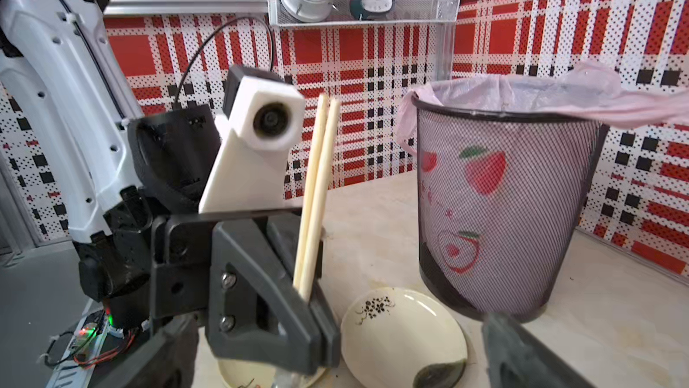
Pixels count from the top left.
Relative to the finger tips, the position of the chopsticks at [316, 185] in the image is higher.
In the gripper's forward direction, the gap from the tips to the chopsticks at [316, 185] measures 0.037 meters.
